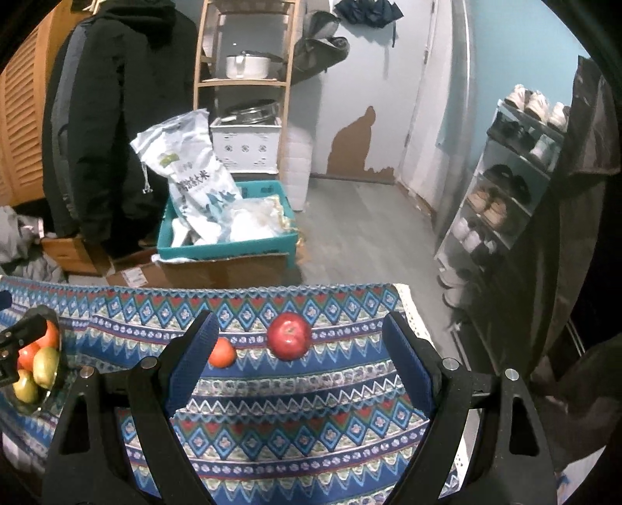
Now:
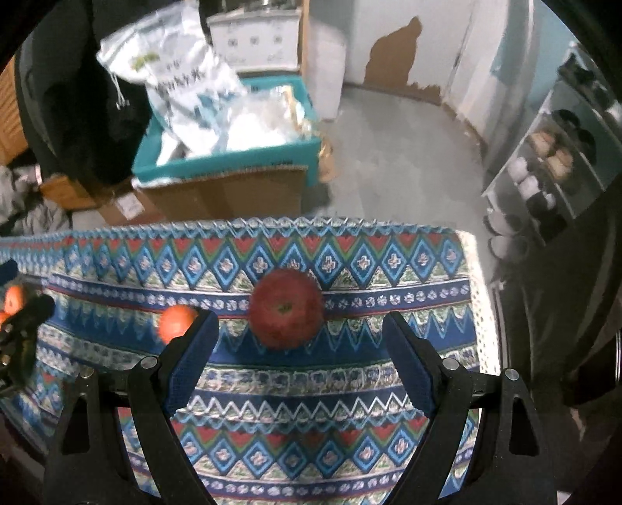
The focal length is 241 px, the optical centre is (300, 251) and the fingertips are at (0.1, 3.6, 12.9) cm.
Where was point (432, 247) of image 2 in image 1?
[376, 295]
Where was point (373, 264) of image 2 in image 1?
[339, 309]
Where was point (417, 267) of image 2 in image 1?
[367, 308]
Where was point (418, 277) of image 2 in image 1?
[369, 314]
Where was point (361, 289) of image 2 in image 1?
[333, 325]
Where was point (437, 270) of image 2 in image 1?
[381, 309]
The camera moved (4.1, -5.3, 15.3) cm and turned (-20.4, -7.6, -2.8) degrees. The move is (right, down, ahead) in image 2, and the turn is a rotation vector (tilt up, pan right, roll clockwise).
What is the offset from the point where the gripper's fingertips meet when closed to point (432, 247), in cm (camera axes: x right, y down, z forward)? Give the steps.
Match in image 1: (376, 295)
Lens distortion: too large to triangulate
Depth by eye ≈ 24.3 cm
Right of the camera ≈ 14.9 cm
Down from the camera ≈ -0.4 cm
From the fingertips = (right, down, depth) − fingertips = (14.9, -0.4, 24.3) − (0.1, 3.6, 12.9) = (14.8, -4.0, 11.4) cm
Between the fingers? no
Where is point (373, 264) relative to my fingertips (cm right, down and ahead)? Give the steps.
Match in image 1: (339, 309)
Lens distortion: too large to triangulate
Depth by eye ≈ 24.7 cm
Right of the camera ≈ 7.7 cm
Down from the camera ≈ 1.4 cm
From the fingertips = (right, down, depth) − fingertips = (7.7, 1.4, 24.7) − (0.1, 3.6, 12.9) = (7.6, -2.2, 11.8) cm
Between the fingers? no
